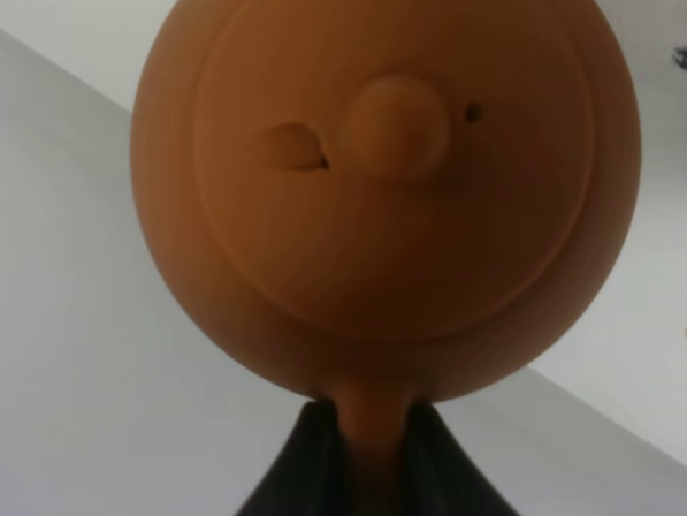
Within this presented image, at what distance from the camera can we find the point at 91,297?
377 millimetres

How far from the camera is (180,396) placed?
378 millimetres

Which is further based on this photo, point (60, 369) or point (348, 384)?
point (60, 369)

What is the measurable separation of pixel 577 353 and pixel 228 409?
0.181m

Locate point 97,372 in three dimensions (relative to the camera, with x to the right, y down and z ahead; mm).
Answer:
(-131, 61, 377)

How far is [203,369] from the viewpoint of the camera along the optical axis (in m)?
0.377

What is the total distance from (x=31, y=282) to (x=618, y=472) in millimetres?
329

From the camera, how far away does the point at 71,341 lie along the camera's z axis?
37.7 cm

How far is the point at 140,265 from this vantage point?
0.377m

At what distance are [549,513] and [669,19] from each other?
0.937 feet

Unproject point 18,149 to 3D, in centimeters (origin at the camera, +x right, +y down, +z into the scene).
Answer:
(-17.1, -5.8, 37.5)

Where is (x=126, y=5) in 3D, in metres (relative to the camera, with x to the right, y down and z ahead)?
(-0.094, -0.109, 0.305)

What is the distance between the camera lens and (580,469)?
0.387m

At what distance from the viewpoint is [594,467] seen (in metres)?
0.385

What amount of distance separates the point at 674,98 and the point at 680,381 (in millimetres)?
151

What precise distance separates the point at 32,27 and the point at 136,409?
0.208m

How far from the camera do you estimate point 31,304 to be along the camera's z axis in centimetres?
37.6

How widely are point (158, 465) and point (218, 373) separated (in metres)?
0.057

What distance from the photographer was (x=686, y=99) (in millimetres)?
193
